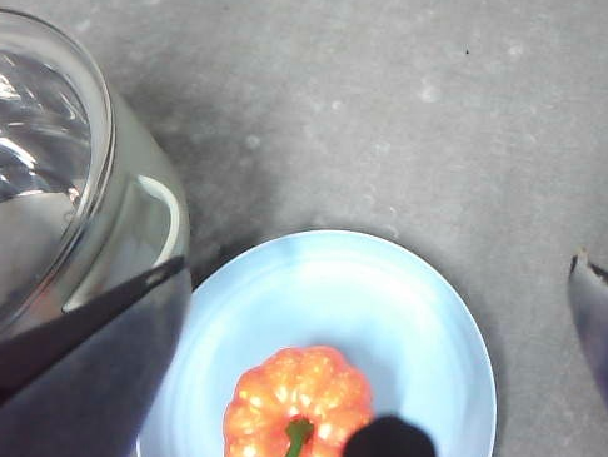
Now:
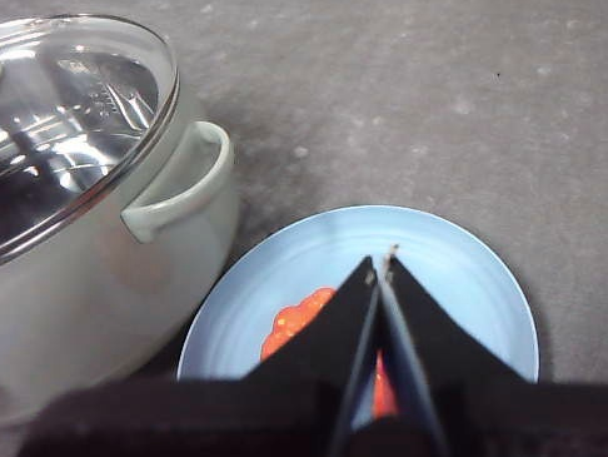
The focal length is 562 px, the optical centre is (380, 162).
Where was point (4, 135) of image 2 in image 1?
out of view
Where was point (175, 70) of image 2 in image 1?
[109, 112]
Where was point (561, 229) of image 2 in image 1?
[522, 253]
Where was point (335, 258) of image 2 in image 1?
[295, 281]
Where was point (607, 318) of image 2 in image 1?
[559, 355]
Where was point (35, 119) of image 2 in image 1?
out of view
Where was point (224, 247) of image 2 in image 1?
hidden
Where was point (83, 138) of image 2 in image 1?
out of view
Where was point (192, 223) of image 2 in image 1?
hidden
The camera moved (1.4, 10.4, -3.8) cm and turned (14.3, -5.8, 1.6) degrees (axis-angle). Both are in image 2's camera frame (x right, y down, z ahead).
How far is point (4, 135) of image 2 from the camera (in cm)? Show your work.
Same point in image 1: out of view, so can't triangulate
Depth ≈ 41.8 cm
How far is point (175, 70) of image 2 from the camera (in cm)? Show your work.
Same point in image 1: (109, 112)
Lens distortion: small
Corrected for the turn = (109, 112) rotated by (-14.3, 5.8, -1.6) degrees = (175, 259)
Disparity in y = 259 − 70 = 189 px
Pixels from centre = 259 − 162 = 97 px
Depth = (focal length × move down − pixels from centre × move ahead) ÷ disparity = (562 × 10.4 − 97 × (-3.8)) ÷ 189 = (5844.8 − (-368.6)) ÷ 189 = 6213.4 ÷ 189 = 32.9 cm
